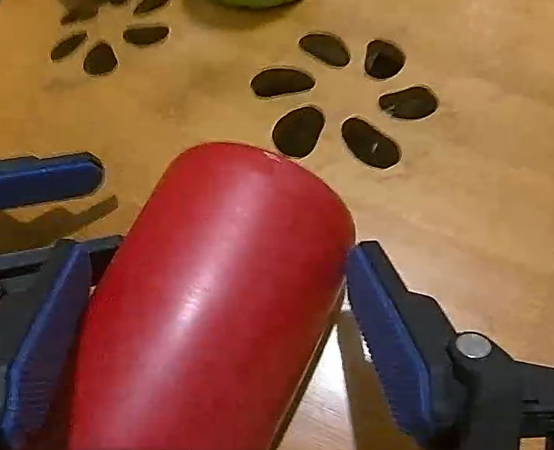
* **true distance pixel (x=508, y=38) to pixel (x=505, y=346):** 147 mm
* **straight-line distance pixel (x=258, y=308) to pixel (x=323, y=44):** 151 mm
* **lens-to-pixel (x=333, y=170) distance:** 185 mm
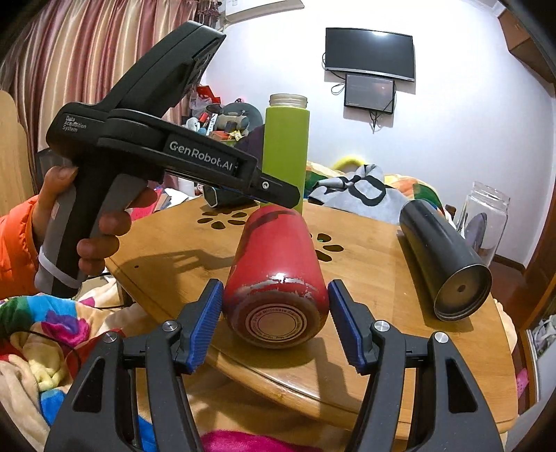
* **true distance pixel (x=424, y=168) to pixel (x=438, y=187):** 199 mm
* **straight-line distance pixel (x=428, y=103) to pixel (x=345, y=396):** 1943 mm
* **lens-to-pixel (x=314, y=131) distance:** 1741 mm
